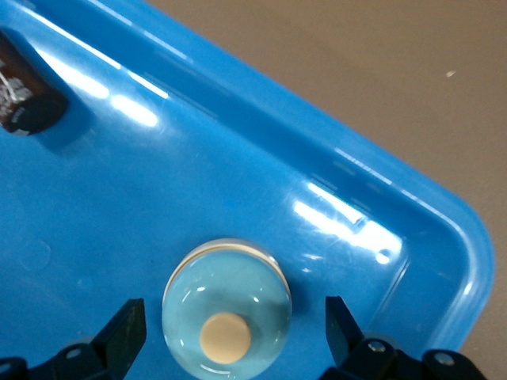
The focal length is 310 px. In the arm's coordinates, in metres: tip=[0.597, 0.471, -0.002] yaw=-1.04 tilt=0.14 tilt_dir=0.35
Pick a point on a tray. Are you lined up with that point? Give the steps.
Tray: pixel (177, 150)
Going straight down, the gripper lands at: (235, 302)
Gap right in the picture ≈ -0.029 m
Gap up in the picture ≈ 0.082 m
Picture right, in the arm's axes = (cos(yaw), sin(yaw)) = (cos(-1.04), sin(-1.04)) = (0.506, -0.862)
Picture up, in the arm's axes = (-sin(yaw), cos(yaw)) = (0.862, 0.506)
Move = gap right × picture right + gap up × picture up = -0.029 × (0.506, -0.862) + 0.082 × (0.862, 0.506) = (0.056, 0.066) m
Goal = tip + move = (0.597, 0.471) + (0.056, 0.066) = (0.653, 0.537) m
Length of the move = √(0.056² + 0.066²) = 0.087 m
Lined up (within 0.02 m)? 0.087 ≥ 0.02, so no
